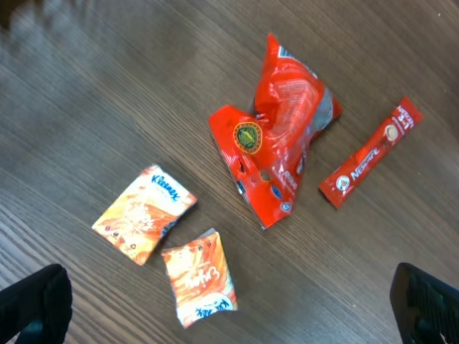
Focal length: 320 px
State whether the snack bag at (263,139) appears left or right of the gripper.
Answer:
Should be right.
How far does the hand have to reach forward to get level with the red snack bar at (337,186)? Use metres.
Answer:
Approximately 0.219 m.
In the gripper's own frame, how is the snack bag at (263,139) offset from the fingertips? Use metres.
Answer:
The hand-frame displacement from the fingertips to the snack bag at (263,139) is 0.026 m to the right, 0.023 m down and 0.177 m forward.
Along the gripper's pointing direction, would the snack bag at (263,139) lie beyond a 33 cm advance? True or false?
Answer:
false
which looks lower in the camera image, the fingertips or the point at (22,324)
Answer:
In the camera image, the point at (22,324) appears lower than the fingertips.
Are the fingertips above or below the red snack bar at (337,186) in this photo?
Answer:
In the photo, the fingertips are below the red snack bar at (337,186).
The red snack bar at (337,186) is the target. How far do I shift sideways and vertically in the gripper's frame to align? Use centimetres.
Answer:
Move the gripper 11.0 cm to the right and 9.1 cm down.
